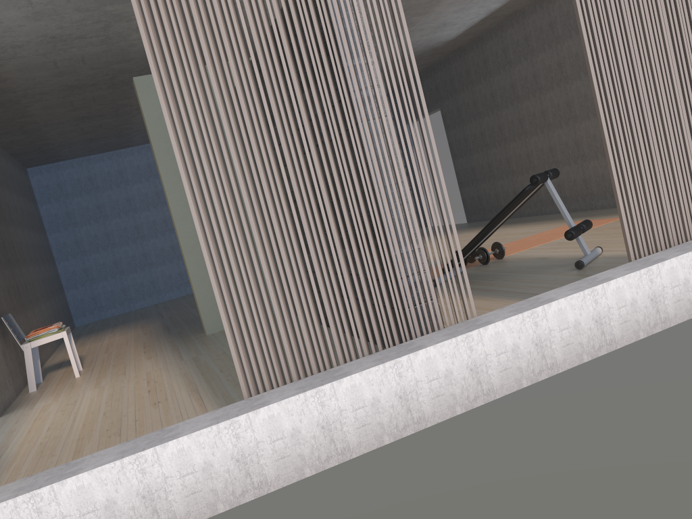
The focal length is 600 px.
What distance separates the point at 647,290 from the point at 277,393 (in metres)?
1.77

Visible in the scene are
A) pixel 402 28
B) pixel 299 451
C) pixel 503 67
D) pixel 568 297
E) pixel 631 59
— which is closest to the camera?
pixel 299 451

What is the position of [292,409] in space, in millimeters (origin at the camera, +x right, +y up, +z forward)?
(-197, -559, 2228)

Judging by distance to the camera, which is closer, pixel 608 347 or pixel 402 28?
pixel 608 347

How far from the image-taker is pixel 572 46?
7.27 meters

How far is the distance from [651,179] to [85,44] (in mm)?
4563

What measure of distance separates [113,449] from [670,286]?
8.31 feet

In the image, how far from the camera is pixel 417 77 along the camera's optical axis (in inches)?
103

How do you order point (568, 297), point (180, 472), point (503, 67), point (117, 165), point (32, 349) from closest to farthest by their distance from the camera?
point (180, 472), point (568, 297), point (32, 349), point (503, 67), point (117, 165)

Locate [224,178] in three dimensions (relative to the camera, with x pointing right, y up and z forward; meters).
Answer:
(-0.48, 0.32, 2.35)

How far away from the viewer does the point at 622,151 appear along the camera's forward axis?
3.02 m

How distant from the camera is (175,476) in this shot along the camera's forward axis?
209 centimetres

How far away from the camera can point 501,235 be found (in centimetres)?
756

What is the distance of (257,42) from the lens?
7.82 ft

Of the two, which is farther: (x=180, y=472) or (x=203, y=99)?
(x=203, y=99)

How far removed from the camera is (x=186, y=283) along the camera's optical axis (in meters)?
10.8

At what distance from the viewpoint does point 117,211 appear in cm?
1044

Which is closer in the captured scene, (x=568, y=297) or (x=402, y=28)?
(x=568, y=297)

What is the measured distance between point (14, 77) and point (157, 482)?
483 cm

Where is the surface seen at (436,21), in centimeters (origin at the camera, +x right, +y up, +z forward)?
(112, 294, 739)

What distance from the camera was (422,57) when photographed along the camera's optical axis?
367 inches

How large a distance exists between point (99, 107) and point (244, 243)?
19.2 feet

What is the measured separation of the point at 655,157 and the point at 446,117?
24.5 feet
